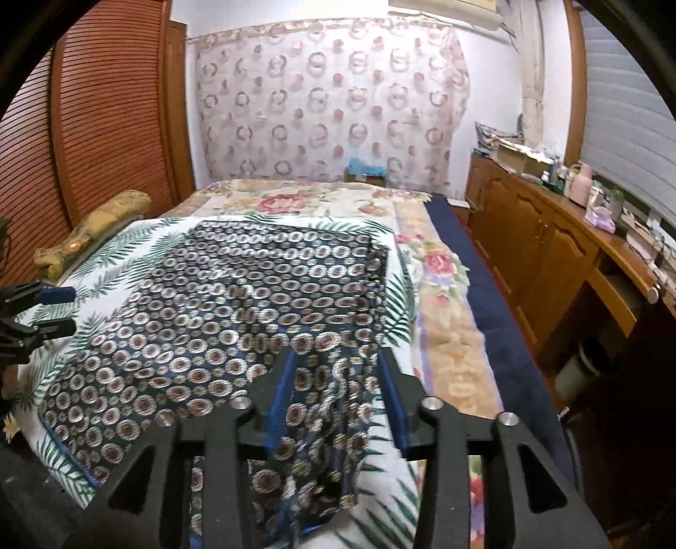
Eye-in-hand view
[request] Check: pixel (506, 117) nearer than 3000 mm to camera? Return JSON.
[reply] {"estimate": true}
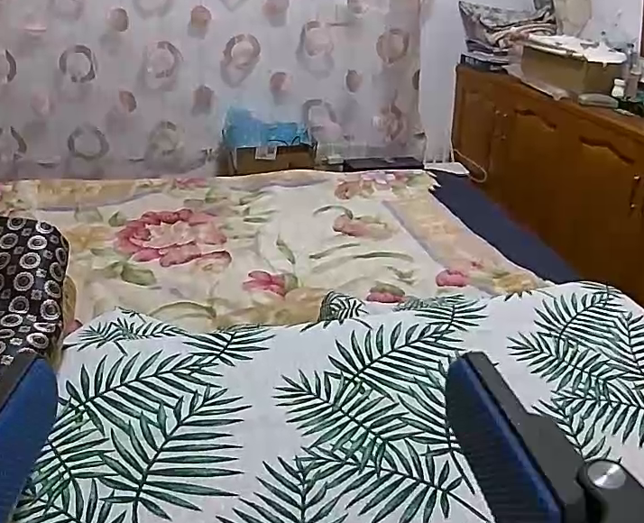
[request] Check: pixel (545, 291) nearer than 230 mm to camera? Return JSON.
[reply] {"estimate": false}
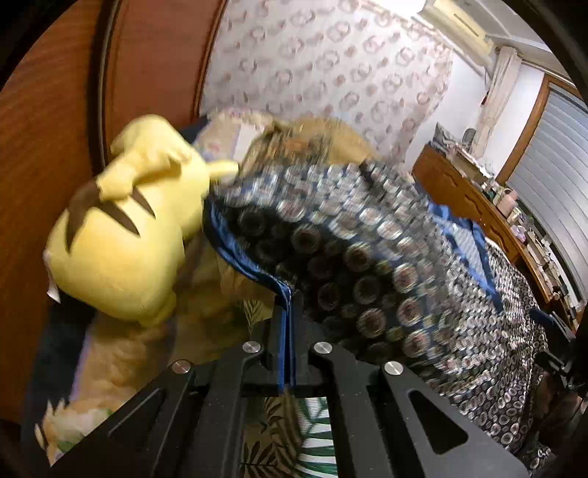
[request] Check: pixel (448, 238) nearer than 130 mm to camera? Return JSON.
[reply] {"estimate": false}
